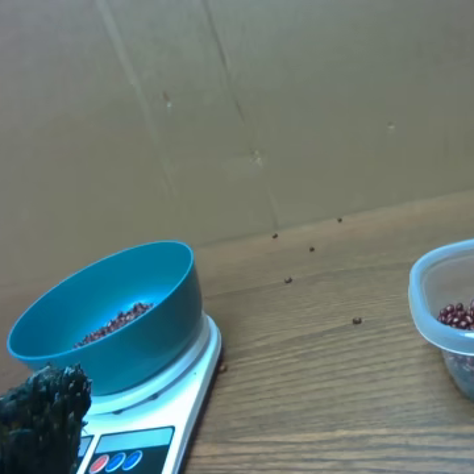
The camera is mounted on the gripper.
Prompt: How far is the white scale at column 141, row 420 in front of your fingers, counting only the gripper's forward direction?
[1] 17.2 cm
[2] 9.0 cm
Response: 1

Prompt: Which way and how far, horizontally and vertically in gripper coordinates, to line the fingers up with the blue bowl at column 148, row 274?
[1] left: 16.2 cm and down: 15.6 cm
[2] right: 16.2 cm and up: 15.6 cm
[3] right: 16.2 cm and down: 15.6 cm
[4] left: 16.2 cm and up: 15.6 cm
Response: 1

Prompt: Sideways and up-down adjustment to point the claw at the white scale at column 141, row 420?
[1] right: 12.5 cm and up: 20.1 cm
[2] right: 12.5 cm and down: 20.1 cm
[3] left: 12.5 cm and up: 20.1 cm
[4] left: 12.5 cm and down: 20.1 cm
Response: 4

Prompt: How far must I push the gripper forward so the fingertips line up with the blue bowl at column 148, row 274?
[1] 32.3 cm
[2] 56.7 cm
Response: 1

